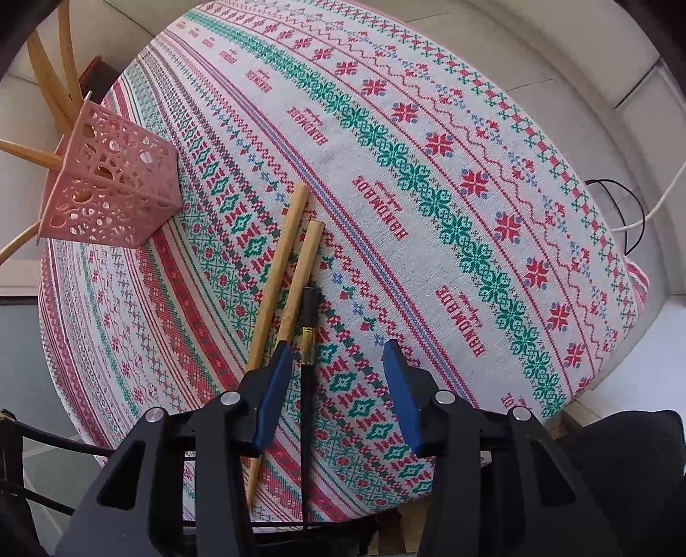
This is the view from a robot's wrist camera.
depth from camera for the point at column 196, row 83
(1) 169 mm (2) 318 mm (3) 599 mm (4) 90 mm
(1) 169 mm
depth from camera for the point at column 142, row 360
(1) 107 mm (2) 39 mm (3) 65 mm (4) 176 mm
(4) 176 mm
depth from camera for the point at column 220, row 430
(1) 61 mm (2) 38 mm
(1) 61 mm
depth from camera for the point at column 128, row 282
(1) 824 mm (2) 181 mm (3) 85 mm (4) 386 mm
(2) 181 mm
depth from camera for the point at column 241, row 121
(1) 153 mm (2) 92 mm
(1) 153 mm
